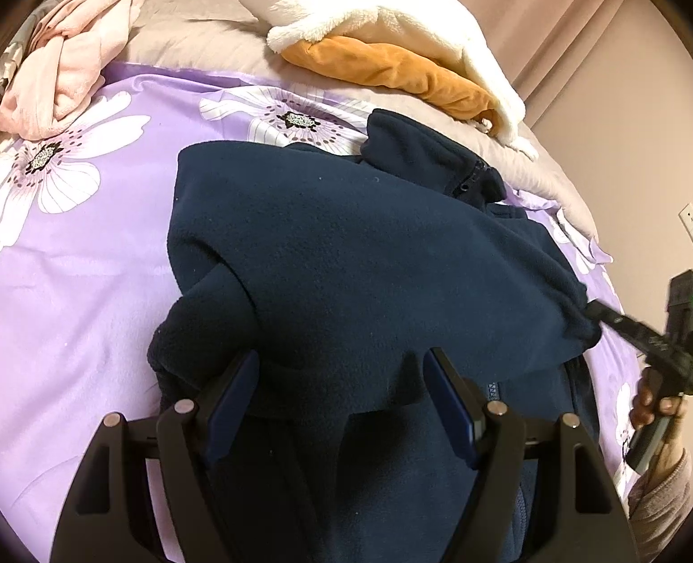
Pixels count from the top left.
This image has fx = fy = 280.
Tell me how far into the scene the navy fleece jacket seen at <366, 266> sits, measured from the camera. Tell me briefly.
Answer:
The navy fleece jacket seen at <366, 266> sits about 123 mm away.
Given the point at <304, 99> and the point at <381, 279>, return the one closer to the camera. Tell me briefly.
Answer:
The point at <381, 279> is nearer the lens.
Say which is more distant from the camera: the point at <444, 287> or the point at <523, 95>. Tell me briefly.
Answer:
The point at <523, 95>, I'd say.
